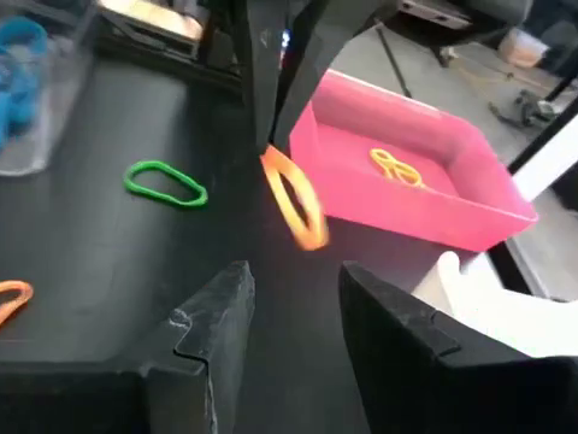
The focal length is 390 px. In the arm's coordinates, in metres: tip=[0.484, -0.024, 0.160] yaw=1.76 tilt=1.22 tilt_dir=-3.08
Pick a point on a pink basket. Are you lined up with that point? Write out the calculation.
Pink basket: at (463, 212)
Where the gripper would land if it went straight down: below the picture
Offset right in the picture ≈ 0.231 m
Offset up in the picture ≈ 0.219 m
Picture right, in the arm's axes = (cos(yaw), sin(yaw)) = (cos(1.76), sin(1.76)) = (-0.188, 0.982)
Picture up, in the arm's axes = (-sin(yaw), cos(yaw)) = (-0.982, -0.188)
Move = offset right × picture right + offset up × picture up = 0.231 × (-0.188, 0.982) + 0.219 × (-0.982, -0.188) = (-0.258, 0.186) m
New position = tip + move = (0.484, -0.024) + (-0.258, 0.186) = (0.226, 0.162) m
Distance to move = √((-0.258)² + 0.186²) = 0.318 m
Lined up (within 0.02 m)? 0.318 ≥ 0.02, so no
